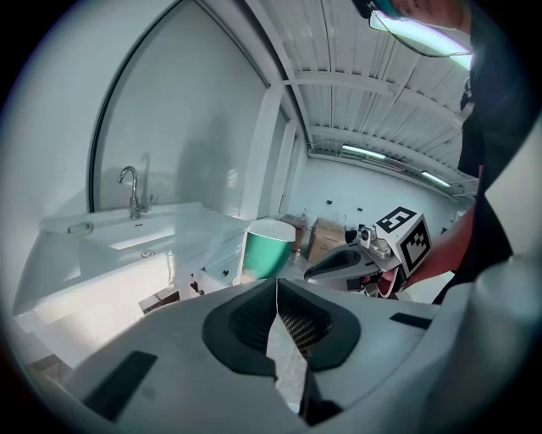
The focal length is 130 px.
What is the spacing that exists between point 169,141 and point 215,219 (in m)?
0.616

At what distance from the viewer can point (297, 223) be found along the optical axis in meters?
2.173

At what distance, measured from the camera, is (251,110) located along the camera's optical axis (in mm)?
1285

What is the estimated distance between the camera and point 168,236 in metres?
0.544

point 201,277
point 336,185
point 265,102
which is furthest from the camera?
point 336,185

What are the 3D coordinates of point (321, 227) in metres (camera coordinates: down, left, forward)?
(0.200, -0.856, 2.178)

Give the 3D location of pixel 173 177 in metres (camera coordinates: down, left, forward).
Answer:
(-0.273, 0.701, 0.747)

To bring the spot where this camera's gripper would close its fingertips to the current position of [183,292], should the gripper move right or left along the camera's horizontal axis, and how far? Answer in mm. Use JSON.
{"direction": "left", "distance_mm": 509}

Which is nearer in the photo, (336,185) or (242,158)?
(242,158)

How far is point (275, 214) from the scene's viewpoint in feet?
8.889

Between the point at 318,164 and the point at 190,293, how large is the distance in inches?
183.16

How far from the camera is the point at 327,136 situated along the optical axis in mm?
2902

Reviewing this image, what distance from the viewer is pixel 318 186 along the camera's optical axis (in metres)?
4.181

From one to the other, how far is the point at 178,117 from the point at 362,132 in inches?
143.02

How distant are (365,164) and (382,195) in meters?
1.191

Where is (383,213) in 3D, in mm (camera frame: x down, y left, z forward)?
(-106, -3727, 3547)

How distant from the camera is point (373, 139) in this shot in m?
2.385

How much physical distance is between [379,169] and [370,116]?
2174 millimetres

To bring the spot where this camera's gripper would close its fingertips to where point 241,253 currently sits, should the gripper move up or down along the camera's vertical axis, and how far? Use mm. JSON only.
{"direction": "down", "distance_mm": 178}

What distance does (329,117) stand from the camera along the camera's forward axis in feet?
7.487

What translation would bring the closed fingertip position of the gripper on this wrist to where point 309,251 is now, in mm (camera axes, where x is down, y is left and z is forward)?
(527, -596, 1922)

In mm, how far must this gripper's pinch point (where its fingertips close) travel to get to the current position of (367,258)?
149

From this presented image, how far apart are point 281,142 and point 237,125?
1.442 meters

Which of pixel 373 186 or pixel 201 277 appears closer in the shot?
pixel 201 277

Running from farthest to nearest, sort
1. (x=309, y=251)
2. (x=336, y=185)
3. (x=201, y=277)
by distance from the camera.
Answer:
1. (x=336, y=185)
2. (x=309, y=251)
3. (x=201, y=277)

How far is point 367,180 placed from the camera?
3640mm

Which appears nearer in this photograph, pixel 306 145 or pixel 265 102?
pixel 265 102
